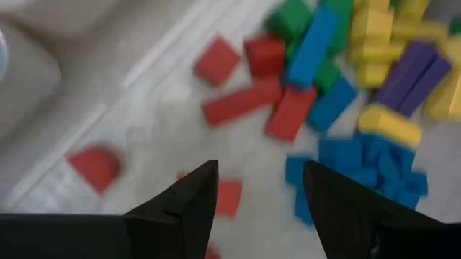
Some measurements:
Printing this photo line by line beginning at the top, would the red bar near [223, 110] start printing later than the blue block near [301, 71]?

yes

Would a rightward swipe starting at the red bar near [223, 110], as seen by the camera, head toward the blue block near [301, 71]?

yes

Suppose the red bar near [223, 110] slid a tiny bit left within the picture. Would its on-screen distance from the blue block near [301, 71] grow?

yes

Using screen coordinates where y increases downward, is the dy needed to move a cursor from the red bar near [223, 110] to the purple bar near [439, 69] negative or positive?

negative

